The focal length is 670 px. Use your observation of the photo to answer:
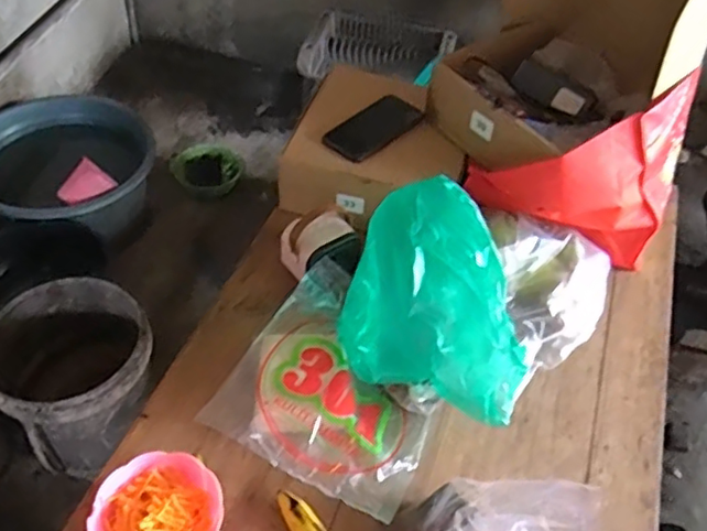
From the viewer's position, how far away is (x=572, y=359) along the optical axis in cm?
89.9

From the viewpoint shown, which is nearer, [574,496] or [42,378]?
[574,496]

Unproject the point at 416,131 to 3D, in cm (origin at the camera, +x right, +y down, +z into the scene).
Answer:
(9.8, -20.7, 103.4)

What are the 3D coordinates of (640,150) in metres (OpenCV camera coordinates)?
(0.374, -0.150, 0.871)

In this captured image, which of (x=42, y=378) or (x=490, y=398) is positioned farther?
(x=42, y=378)

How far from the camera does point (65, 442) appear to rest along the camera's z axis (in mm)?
1348

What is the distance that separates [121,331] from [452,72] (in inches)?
40.82

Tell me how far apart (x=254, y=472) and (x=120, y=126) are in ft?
5.07

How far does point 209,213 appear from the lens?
197.2cm

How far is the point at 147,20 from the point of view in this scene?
2613 millimetres

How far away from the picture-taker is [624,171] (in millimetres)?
872

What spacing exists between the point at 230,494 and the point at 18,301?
901 mm

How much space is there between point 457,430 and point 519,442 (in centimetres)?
7.6

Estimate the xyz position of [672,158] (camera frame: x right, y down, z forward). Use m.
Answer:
(0.476, -0.160, 0.997)

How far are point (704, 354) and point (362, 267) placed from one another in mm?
1357

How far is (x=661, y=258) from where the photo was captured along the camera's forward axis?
1033 millimetres

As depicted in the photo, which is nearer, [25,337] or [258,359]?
[258,359]

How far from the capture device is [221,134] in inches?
95.43

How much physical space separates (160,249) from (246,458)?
1.29 m

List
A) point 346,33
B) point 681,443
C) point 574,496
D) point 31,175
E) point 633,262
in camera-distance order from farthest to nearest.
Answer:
1. point 346,33
2. point 31,175
3. point 681,443
4. point 633,262
5. point 574,496

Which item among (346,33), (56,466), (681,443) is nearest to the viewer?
(56,466)

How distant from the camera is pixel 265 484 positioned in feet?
2.47

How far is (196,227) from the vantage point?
1.98 m
